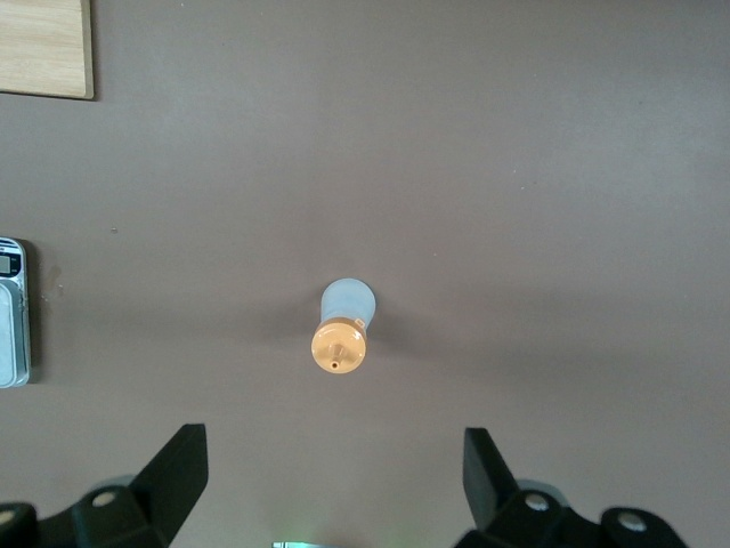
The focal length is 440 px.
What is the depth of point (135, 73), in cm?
52.3
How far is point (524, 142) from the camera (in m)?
0.533
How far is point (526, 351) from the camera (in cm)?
59.2
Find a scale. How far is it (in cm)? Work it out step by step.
Pixel: (14, 276)
Opposite edges: (14, 241), (14, 386)
Size in the image = 386 − 241 = 145 px
True size ≈ 19.3 cm
Depth = focal length × true size / size in the image = 440 × 19.3 / 145 = 58.6 cm
